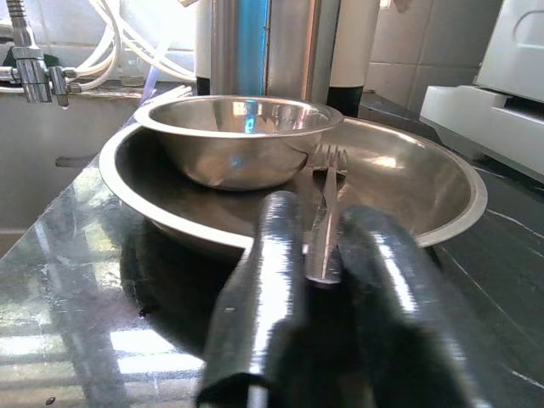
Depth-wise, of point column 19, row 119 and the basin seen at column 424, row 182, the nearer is the basin seen at column 424, row 182.
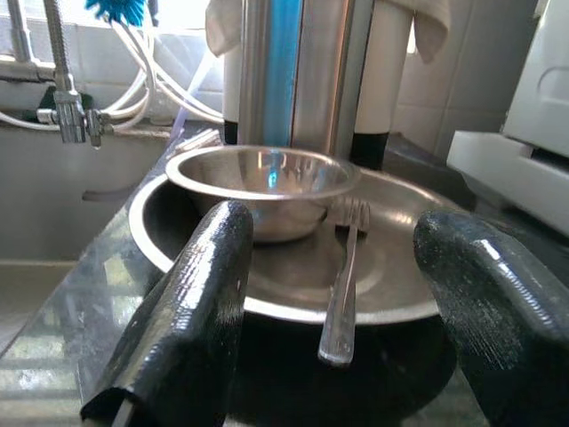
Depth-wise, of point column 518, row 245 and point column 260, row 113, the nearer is point column 518, row 245.
